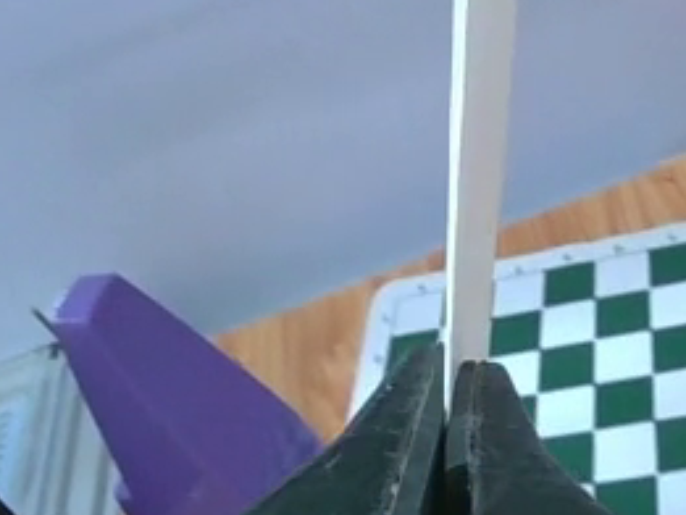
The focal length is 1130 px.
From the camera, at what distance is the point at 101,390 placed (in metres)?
0.634

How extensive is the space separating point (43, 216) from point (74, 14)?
0.171 meters

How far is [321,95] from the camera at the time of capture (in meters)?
0.826

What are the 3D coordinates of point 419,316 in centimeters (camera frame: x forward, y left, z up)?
(80.7, -5.7, -4.2)

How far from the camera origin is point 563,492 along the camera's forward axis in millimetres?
94

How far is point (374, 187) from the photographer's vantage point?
34.56 inches

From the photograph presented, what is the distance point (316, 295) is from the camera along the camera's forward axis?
94.0 centimetres

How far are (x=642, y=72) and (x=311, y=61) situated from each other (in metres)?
0.247

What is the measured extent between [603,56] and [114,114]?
0.355 meters

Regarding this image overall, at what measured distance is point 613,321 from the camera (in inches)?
28.43

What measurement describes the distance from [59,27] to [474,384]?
704 millimetres

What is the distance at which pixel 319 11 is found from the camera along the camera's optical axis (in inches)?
30.86

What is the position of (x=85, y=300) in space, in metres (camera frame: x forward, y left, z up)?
(0.619, 0.132, -0.023)

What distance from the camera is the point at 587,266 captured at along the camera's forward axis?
767 mm

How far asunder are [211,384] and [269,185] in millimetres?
242

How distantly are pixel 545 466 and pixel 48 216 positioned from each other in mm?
814

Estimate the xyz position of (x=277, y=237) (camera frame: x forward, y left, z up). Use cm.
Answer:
(90.2, 4.8, 1.6)

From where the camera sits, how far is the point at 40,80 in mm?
806
